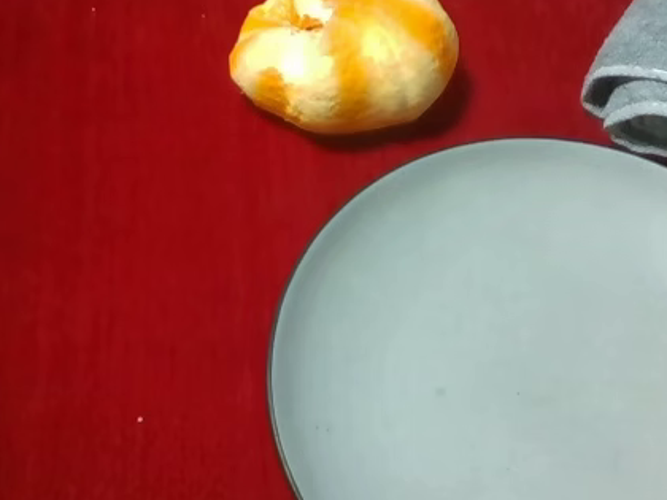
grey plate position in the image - (551,375)
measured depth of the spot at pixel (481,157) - 41.9 centimeters
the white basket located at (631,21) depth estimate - not in view
